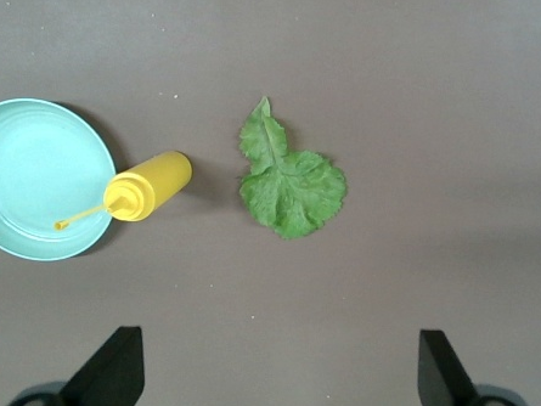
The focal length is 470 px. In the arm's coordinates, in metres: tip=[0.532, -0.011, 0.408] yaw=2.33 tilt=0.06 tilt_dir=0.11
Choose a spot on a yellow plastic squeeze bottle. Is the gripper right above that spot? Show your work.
Yellow plastic squeeze bottle: pixel (145, 186)
Spot straight below the gripper: (316, 165)
Gap right in the picture ~ -0.151 m
Gap up in the picture ~ 0.003 m
Picture right, in the arm's axes = (cos(yaw), sin(yaw)) = (cos(2.33), sin(2.33)) = (-0.688, 0.725)
Picture up, in the arm's axes = (-sin(yaw), cos(yaw)) = (-0.725, -0.688)
Move = gap right * picture right + gap up * picture up = -0.151 * (-0.688, 0.725) + 0.003 * (-0.725, -0.688) = (0.102, -0.112) m
Goal = tip + move = (0.532, -0.011) + (0.102, -0.112) = (0.634, -0.123) m
Length of the move = sqrt(0.102**2 + (-0.112)**2) = 0.151 m
Lined up (within 0.02 m)? 0.151 >= 0.02, so no
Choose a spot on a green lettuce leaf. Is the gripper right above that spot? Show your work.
Green lettuce leaf: pixel (293, 191)
Spot straight below the gripper: (316, 165)
Gap right in the picture ~ -0.027 m
Gap up in the picture ~ -0.032 m
Picture right, in the arm's axes = (cos(yaw), sin(yaw)) = (cos(2.33), sin(2.33)) = (-0.688, 0.725)
Picture up, in the arm's axes = (-sin(yaw), cos(yaw)) = (-0.725, -0.688)
Move = gap right * picture right + gap up * picture up = -0.027 * (-0.688, 0.725) + (-0.032) * (-0.725, -0.688) = (0.042, 0.002) m
Goal = tip + move = (0.532, -0.011) + (0.042, 0.002) = (0.574, -0.009) m
Length of the move = sqrt(0.042**2 + 0.002**2) = 0.042 m
Lined up (within 0.02 m)? 0.042 >= 0.02, so no
